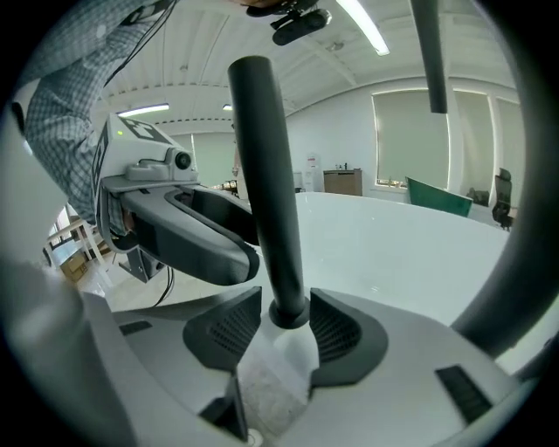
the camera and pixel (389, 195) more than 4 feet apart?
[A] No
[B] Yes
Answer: [B]
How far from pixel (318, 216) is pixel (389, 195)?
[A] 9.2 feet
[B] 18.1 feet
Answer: [A]
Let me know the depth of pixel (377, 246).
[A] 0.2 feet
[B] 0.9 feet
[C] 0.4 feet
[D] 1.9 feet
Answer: [D]
